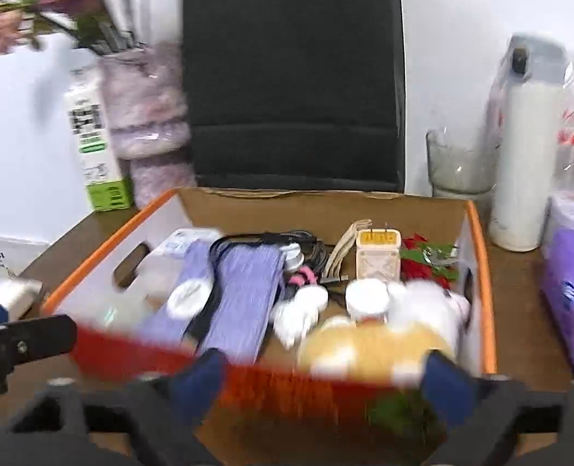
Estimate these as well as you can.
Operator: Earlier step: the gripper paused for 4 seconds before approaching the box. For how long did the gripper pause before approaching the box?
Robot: The gripper paused for 4 seconds.
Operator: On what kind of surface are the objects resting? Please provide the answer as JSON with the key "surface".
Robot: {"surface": "brown tabletop"}
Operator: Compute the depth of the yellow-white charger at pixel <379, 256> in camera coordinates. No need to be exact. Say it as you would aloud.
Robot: Three hundred thirty-nine millimetres.
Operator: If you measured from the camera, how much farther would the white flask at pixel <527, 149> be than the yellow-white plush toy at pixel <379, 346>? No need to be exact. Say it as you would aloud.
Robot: One hundred eight millimetres.
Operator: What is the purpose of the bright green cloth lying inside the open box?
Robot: The cloth is lilac, not green.
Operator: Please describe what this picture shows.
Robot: The picture shows an open box filled with assorted items, including a cloth, cables and a soft toy, with a vase, a glass and a tall bottle behind it and parts of a gripper in the foreground.
